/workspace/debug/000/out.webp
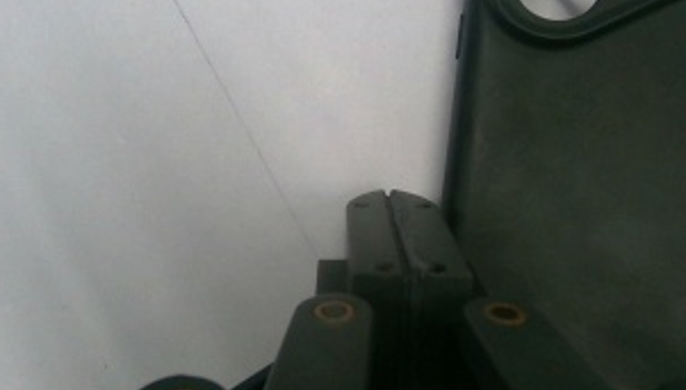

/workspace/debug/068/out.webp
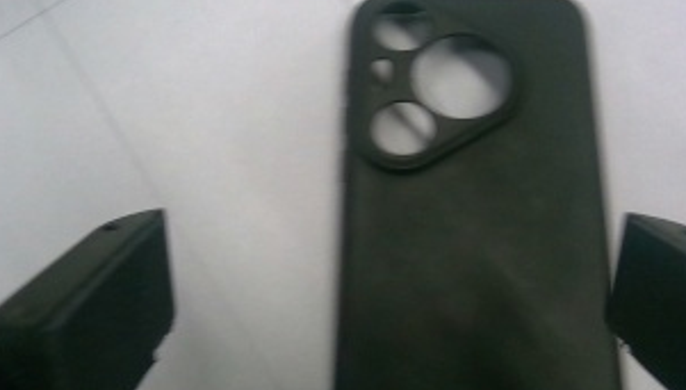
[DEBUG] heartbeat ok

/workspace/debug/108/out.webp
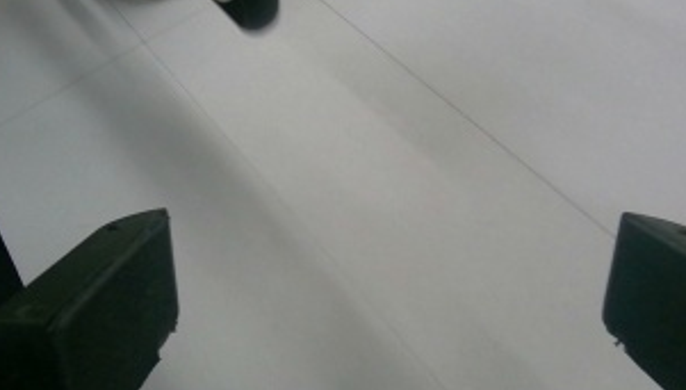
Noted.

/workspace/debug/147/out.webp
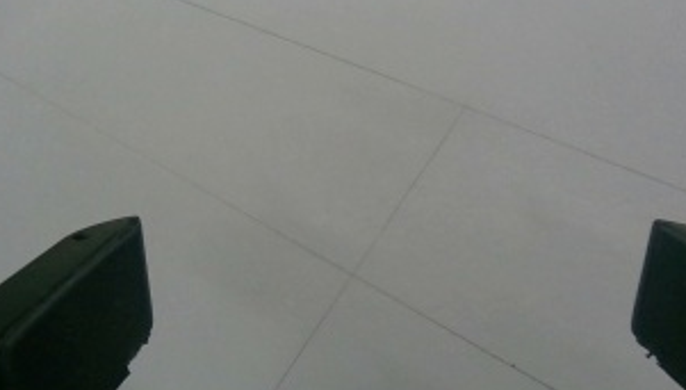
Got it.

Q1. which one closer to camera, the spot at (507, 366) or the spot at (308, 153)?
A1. the spot at (507, 366)

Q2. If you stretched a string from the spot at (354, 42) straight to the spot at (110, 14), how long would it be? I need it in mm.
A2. 150 millimeters

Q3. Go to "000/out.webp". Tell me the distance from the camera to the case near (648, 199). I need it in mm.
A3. 87 millimeters

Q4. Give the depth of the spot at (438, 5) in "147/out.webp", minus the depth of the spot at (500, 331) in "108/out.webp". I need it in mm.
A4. 75 millimeters

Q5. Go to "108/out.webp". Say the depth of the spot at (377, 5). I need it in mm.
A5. 276 millimeters

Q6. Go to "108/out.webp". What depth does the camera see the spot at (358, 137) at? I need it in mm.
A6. 232 millimeters

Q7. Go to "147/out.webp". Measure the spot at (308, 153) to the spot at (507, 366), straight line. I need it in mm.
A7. 118 millimeters

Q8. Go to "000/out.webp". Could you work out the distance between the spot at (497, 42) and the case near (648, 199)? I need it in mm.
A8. 44 millimeters

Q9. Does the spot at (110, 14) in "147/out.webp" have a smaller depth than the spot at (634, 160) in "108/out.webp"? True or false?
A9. false

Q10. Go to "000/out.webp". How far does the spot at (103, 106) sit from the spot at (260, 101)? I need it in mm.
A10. 41 millimeters

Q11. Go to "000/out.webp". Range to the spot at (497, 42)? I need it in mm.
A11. 106 millimeters

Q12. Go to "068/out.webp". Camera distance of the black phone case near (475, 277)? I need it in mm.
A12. 138 millimeters

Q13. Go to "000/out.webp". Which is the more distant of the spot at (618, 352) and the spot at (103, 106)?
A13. the spot at (103, 106)

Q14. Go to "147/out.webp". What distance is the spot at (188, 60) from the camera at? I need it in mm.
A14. 263 millimeters

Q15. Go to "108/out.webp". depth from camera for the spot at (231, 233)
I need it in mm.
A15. 213 millimeters

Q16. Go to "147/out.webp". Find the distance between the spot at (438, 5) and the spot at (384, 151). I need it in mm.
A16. 94 millimeters

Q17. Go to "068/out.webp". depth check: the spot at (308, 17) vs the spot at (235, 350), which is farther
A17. the spot at (308, 17)

